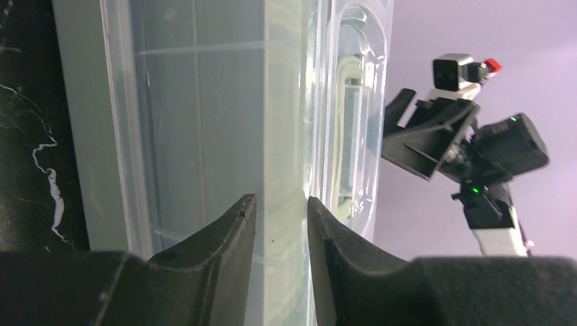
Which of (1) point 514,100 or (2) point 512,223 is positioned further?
(1) point 514,100

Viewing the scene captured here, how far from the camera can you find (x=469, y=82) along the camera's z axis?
359 millimetres

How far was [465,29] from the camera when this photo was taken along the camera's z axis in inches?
28.53

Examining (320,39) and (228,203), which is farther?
(228,203)

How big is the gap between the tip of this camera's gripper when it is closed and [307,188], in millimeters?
16

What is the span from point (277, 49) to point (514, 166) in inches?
14.45

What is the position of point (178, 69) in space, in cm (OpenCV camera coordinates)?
(-5.6, -5.1, 15.6)

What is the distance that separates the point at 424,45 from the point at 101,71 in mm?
811

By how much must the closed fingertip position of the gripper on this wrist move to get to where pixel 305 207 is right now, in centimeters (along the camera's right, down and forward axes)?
(1.4, 0.4, 0.4)

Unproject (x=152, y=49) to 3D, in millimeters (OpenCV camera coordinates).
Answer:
(-73, -65, 162)

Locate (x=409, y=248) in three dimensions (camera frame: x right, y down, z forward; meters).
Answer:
(0.400, 0.260, 0.923)

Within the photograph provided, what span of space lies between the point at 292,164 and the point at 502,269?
0.115 m

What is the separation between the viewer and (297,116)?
13.9 centimetres

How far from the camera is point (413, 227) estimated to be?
901 mm

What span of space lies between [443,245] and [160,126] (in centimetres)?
92.4

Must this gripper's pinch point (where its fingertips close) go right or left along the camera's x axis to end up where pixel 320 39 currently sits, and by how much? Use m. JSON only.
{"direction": "right", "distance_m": 0.019}

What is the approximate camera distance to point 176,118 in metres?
0.164

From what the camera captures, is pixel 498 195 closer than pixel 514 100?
Yes

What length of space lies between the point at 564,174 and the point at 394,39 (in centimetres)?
53.1

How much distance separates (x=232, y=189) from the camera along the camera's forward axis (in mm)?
153

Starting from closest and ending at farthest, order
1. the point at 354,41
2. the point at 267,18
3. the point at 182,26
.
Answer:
the point at 267,18, the point at 182,26, the point at 354,41

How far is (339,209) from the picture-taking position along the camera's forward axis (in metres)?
0.202

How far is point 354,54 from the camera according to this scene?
0.597 feet

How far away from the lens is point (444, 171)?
0.381 metres

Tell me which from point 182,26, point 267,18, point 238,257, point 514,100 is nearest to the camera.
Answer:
point 238,257

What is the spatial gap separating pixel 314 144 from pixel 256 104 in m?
0.036

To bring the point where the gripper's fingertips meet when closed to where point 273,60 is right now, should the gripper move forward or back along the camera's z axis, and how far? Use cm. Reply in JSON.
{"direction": "back", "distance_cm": 2.0}
